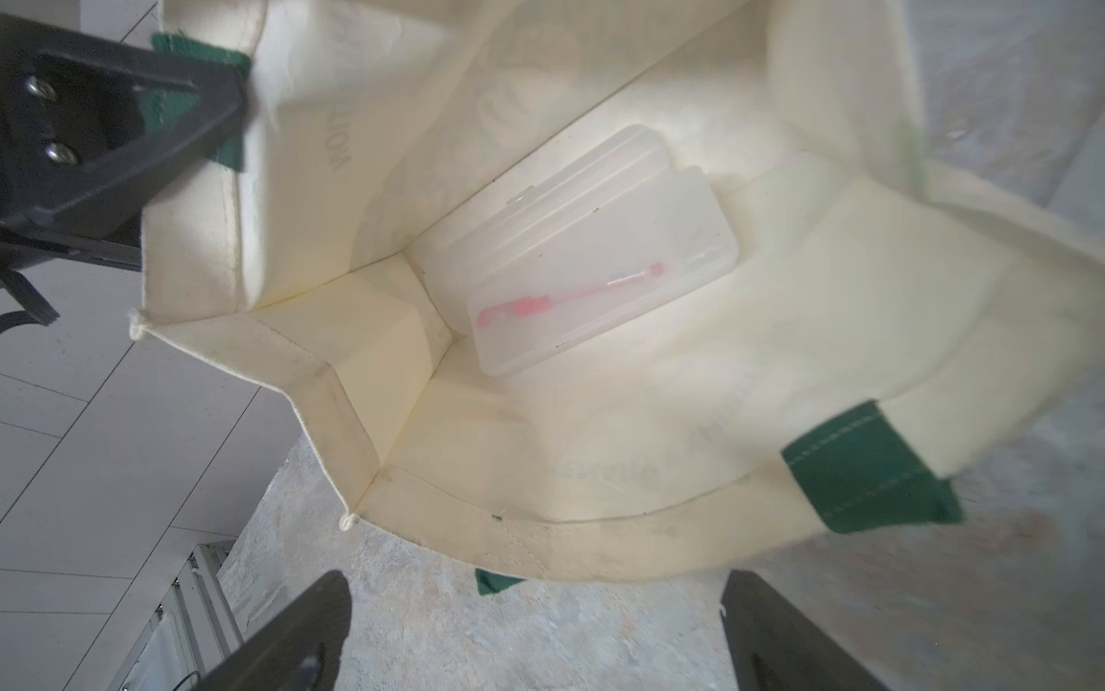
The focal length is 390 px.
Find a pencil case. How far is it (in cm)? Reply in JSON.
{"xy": [580, 252], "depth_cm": 28.3}
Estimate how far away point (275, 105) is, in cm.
14.9
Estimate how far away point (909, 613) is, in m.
0.164
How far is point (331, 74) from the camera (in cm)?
15.7
